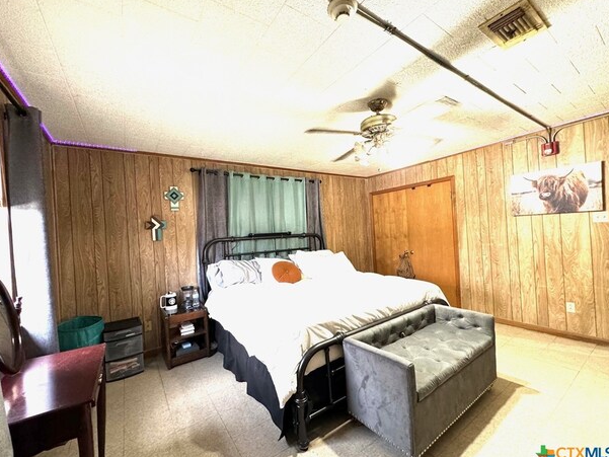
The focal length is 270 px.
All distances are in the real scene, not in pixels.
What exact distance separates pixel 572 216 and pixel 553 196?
0.28 m

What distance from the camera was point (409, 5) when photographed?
4.27 feet

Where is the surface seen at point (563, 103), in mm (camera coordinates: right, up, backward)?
(2336, 1120, -2446)

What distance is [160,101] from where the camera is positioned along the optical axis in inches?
81.0

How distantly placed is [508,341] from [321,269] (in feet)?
7.45

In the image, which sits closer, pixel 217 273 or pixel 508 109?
pixel 508 109

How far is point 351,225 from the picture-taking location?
5.01 meters

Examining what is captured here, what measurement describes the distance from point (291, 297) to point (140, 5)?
2.11 meters

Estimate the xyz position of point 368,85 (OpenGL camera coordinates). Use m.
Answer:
(0.46, 1.03, -1.97)

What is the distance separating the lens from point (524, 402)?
202 cm

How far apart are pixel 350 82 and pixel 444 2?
0.71m

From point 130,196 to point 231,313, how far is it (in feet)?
6.15

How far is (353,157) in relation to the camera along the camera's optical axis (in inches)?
147

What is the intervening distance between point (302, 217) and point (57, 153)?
296cm

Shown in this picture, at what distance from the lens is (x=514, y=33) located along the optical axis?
1.51 m

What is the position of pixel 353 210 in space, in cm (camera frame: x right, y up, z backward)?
(91, 34, -506)

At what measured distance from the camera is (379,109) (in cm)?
221

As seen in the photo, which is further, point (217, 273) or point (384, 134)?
point (217, 273)

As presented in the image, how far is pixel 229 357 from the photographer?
265 cm

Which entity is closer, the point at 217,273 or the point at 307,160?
the point at 217,273

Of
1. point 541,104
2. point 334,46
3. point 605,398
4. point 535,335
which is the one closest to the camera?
point 334,46

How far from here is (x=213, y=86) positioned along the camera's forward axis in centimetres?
190

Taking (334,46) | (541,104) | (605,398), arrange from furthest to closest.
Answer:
(541,104) → (605,398) → (334,46)
